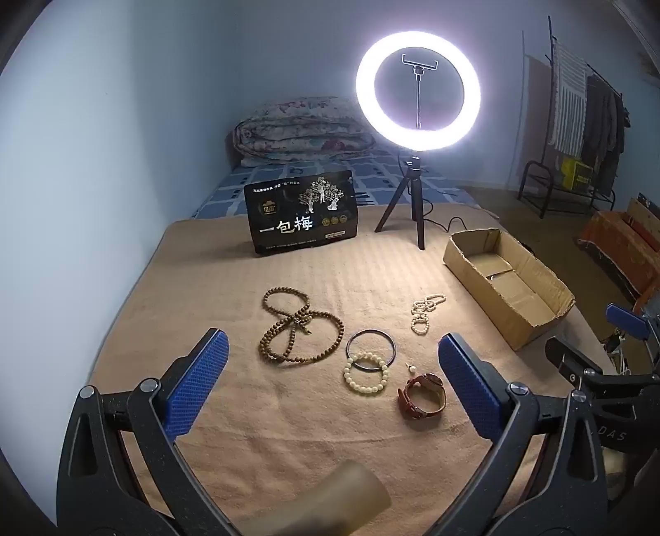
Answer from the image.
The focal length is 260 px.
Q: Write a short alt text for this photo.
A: Beaded jewelry, a watch, a black package and an open box sit on a tan cloth under a lit ring light, with gripper jaws in the foreground.
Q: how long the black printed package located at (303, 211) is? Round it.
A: Approx. 24 centimeters
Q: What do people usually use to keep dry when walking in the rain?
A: An umbrella or a raincoat
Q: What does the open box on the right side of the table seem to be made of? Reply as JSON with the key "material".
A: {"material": "cardboard"}
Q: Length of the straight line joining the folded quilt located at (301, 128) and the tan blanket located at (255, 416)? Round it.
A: Approx. 119 centimeters
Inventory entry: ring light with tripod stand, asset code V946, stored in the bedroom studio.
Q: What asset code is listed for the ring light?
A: The ring light's asset code is V946.
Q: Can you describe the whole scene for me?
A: A surface covered with a tan cloth holds beaded jewelry, a watch, a black package and an open box, with a glowing ring light on a tripod at the back. Behind it are a bed with folded bedding and a rack of hanging clothes. Black gripper jaws with blue pads reach in from the bottom of the view.
